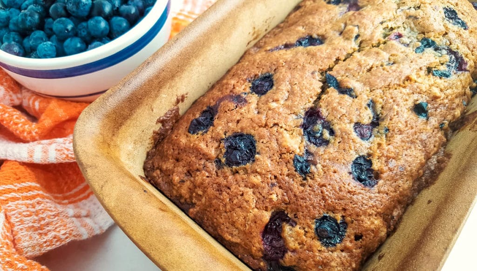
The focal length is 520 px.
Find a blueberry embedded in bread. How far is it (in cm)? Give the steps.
Position in the image: (239, 149)
Edges: (226, 165), (251, 135)
Size in the image = √((251 - 226)² + (165 - 135)²) = 39 px
Physical size ≈ 1.4 cm
Depth = focal length · physical size / size in the image = 520 · 1.4 / 39 = 18.7 cm
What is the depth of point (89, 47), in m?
0.21
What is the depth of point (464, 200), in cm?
16.0
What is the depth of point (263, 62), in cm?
20.9
